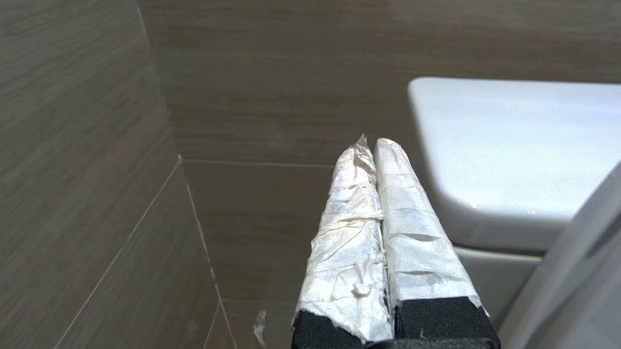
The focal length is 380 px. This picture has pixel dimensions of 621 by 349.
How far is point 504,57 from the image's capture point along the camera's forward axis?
443 mm

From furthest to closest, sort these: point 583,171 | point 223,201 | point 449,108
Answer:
point 223,201, point 449,108, point 583,171

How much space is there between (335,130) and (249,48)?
0.16 m

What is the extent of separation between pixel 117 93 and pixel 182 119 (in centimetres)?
12.8

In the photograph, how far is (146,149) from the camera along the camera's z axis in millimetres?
474

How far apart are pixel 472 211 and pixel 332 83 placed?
32.5cm

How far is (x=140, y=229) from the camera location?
467 mm

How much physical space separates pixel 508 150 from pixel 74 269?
1.219 ft

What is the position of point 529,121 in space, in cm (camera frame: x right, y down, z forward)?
(16.7, -4.1, 27.6)

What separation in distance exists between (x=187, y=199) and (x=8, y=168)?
0.33m

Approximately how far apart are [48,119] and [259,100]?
9.80 inches

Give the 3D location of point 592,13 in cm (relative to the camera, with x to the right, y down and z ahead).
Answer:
(31.2, -17.9, 39.6)

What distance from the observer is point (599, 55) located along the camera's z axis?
0.43 m

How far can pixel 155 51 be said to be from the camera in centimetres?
47.5

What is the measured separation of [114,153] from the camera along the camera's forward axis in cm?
40.6

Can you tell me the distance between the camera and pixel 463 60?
451mm

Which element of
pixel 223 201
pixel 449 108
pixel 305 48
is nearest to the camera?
pixel 449 108

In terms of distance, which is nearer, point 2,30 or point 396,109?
point 2,30

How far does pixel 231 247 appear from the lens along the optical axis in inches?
26.51

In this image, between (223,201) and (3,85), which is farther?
(223,201)

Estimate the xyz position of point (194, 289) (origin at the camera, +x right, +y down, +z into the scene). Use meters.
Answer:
(-0.193, 0.192, 0.641)

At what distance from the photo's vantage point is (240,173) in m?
0.58
